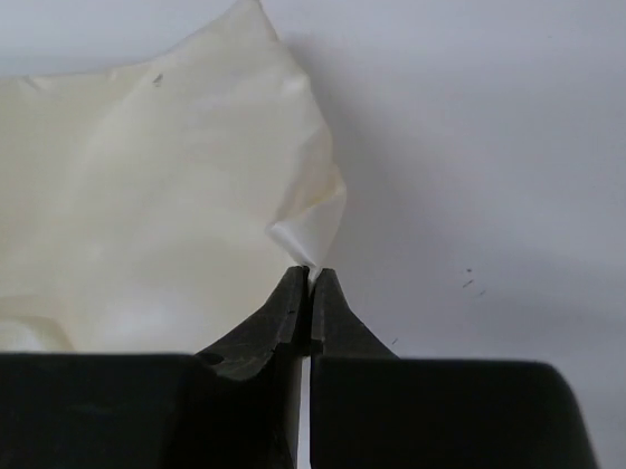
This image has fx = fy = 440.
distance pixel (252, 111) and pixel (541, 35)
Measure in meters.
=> Around 0.272 meters.
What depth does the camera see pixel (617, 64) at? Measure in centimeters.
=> Approximately 37.1 centimeters.
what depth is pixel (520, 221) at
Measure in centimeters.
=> 36.9 centimeters from the camera.
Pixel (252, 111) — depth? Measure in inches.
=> About 15.0 inches from the camera.
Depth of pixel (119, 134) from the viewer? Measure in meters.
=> Approximately 0.432 meters.
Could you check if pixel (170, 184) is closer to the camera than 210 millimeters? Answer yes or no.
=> no
